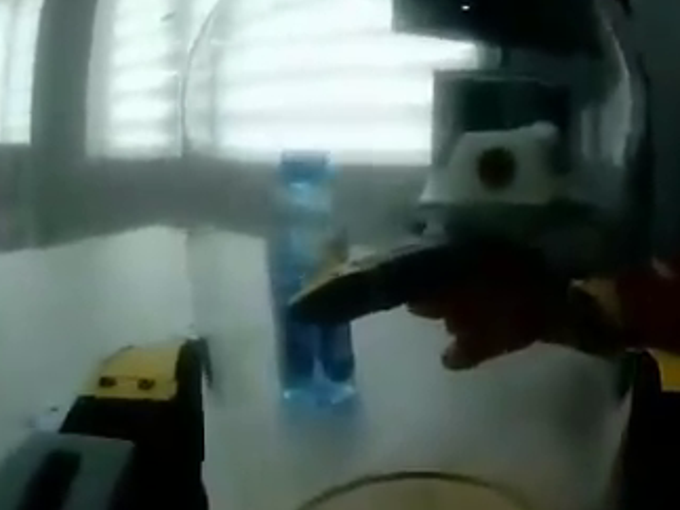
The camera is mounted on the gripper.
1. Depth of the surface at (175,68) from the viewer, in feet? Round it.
5 ft
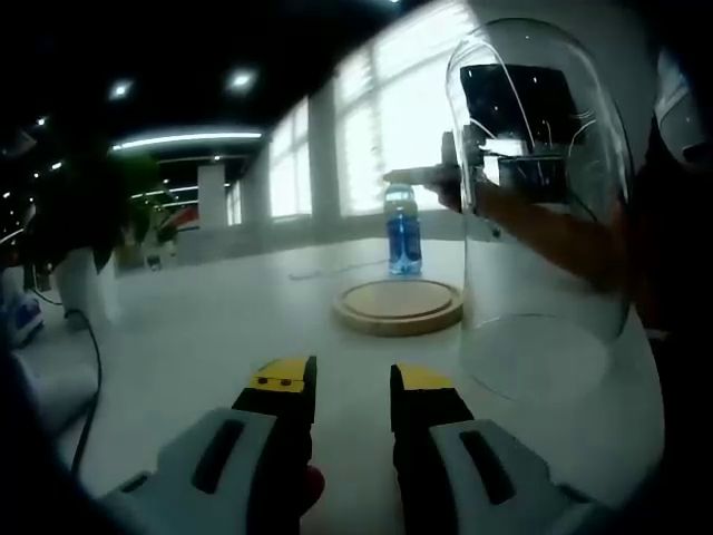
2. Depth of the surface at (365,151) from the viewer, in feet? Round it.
7 ft
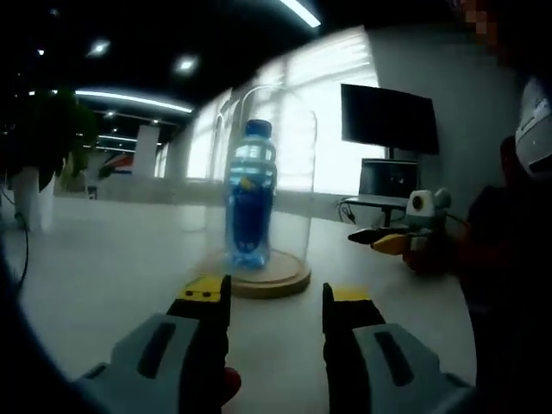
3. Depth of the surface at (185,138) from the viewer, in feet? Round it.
15 ft
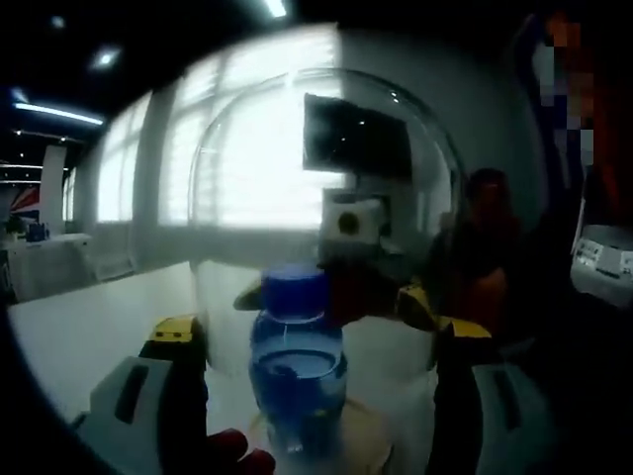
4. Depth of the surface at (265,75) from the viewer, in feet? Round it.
4 ft
